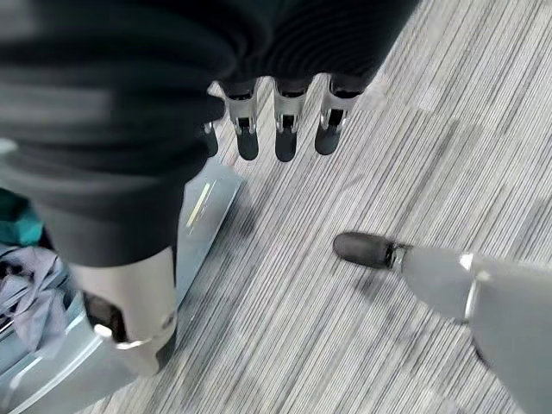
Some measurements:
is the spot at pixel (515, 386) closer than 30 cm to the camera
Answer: Yes
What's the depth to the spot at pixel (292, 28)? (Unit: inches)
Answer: About 2.7 in
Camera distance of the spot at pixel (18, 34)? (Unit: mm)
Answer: About 36 mm
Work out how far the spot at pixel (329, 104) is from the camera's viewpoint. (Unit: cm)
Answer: About 14.2 cm
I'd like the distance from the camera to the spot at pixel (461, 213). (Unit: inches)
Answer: About 20.2 in
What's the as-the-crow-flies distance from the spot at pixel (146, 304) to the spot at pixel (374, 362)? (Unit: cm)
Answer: About 57.9 cm
